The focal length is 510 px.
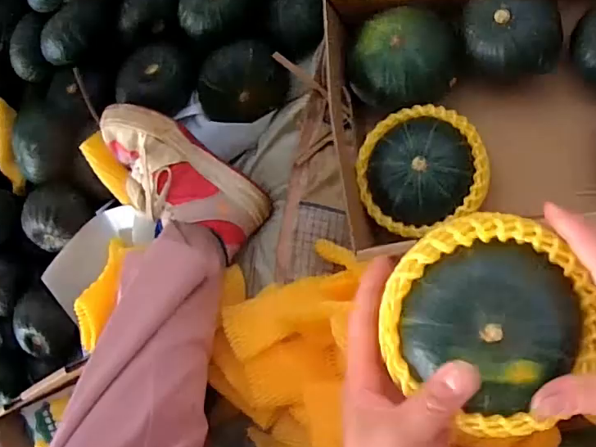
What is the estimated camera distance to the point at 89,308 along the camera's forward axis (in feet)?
1.786

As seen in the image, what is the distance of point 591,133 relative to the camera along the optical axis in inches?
16.34

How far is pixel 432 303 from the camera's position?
0.842ft

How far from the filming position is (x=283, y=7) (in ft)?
1.926

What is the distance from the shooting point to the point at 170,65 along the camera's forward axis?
0.602 meters

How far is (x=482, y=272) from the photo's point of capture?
25.0 centimetres

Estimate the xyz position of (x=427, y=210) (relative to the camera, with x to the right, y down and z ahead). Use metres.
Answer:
(0.110, -0.011, 0.421)

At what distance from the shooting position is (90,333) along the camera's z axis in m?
0.546

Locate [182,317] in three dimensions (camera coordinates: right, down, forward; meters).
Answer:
(-0.118, 0.085, 0.488)

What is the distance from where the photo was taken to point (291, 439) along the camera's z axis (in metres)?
0.546

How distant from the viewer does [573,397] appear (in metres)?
0.213
